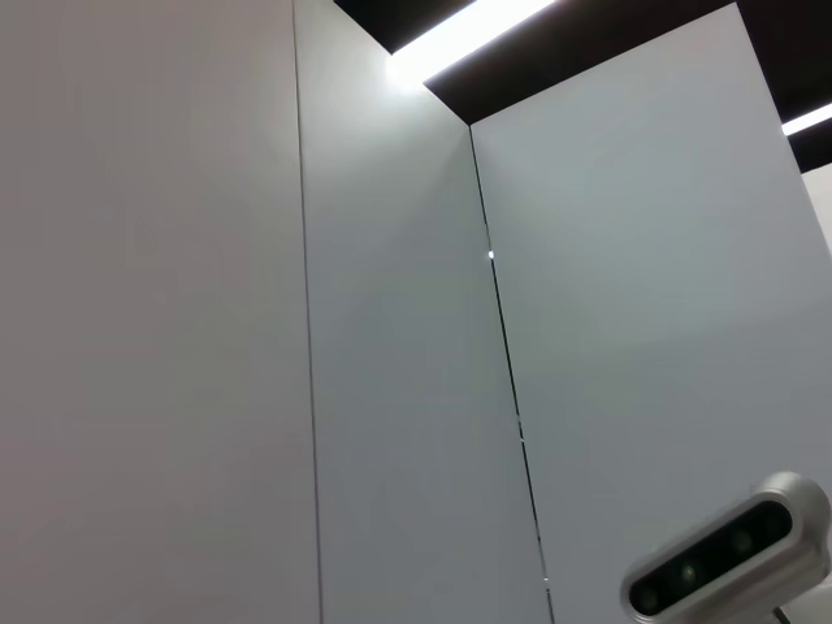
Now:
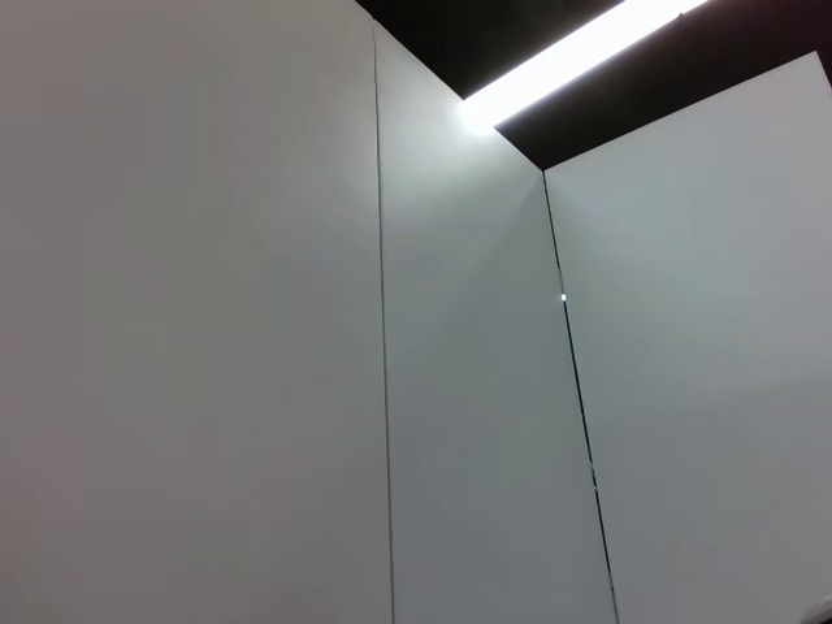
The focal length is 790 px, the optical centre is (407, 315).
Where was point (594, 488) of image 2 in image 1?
[521, 440]
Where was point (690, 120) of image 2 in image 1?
[614, 75]
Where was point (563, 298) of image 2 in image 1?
[490, 255]
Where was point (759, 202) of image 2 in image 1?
[680, 157]
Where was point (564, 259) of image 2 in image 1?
[492, 216]
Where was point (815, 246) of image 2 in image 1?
[732, 201]
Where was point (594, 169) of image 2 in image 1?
[520, 125]
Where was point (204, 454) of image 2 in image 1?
[117, 423]
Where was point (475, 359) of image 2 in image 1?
[402, 318]
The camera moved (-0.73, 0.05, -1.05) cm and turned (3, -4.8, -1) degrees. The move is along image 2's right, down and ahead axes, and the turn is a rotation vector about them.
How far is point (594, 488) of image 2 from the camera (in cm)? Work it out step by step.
In image 1: (521, 440)
Lens distortion: small
With the camera's turn undone = (521, 440) rotated by (-3, 4.8, 1) degrees = (588, 488)
Parallax in x = 588 - 594 = -6 px, too small to triangulate
Depth ≈ 99.8 cm
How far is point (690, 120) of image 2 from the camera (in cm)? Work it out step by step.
In image 1: (614, 75)
Lens distortion: small
With the camera's turn undone = (614, 75) rotated by (-3, 4.8, 1) degrees = (687, 118)
Parallax in x = 687 - 690 = -3 px, too small to triangulate
Depth ≈ 109.1 cm
